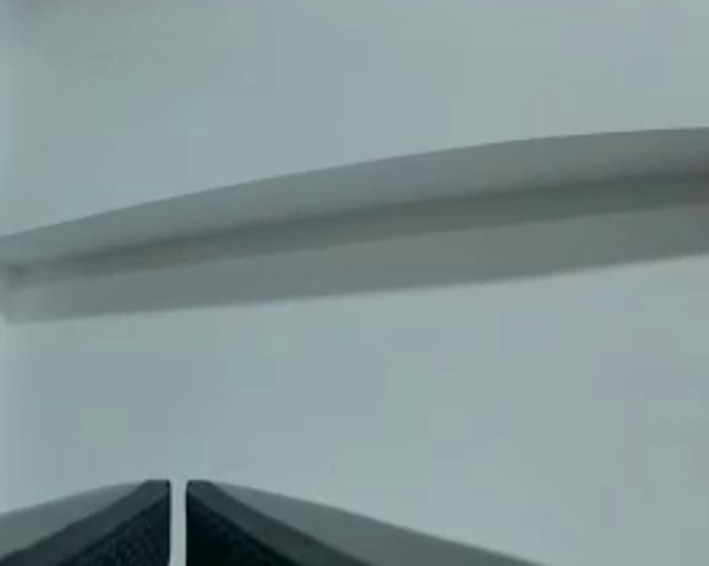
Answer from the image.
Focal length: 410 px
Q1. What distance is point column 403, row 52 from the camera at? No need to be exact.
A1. Estimated at 28 inches.

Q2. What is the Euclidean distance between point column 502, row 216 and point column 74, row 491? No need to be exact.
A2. About 38 inches apart.

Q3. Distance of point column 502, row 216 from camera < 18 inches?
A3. No

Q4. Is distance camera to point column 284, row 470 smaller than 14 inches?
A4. No

